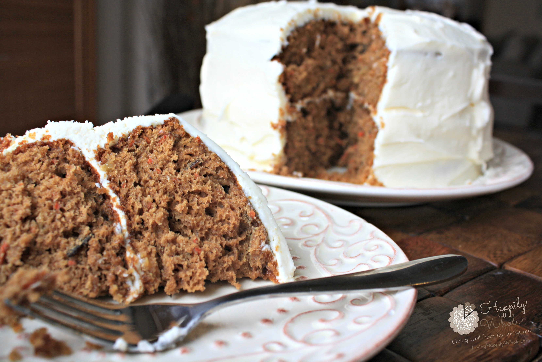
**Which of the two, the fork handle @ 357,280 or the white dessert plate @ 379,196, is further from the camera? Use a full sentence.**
In this photo, of the fork handle @ 357,280 and the white dessert plate @ 379,196, the more distant one is the white dessert plate.

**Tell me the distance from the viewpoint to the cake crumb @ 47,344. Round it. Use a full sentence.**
Seen from the camera, the cake crumb @ 47,344 lies at a depth of 25 cm.

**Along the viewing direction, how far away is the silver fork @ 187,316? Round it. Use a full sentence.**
The range from the camera to the silver fork @ 187,316 is 27 cm.

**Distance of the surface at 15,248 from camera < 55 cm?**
Yes

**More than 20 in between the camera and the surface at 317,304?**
No

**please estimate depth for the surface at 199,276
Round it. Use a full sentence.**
In camera coordinates, the surface at 199,276 has a depth of 30 cm.

